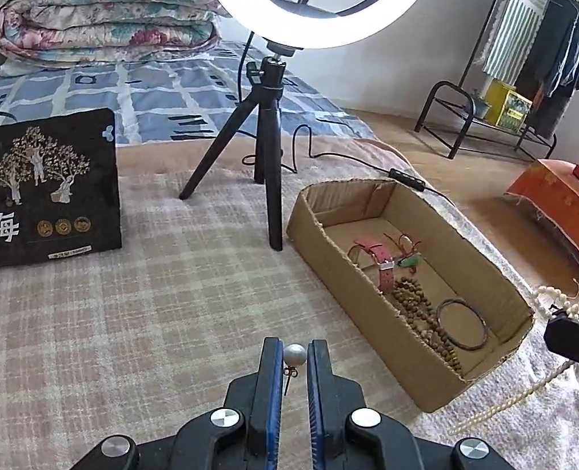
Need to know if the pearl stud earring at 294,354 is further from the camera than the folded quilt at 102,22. no
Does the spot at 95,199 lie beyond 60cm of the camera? no
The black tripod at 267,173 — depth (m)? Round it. approximately 0.37m
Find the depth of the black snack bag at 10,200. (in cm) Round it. approximately 25cm
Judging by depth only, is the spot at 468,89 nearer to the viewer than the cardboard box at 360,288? no
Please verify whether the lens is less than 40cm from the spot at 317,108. no
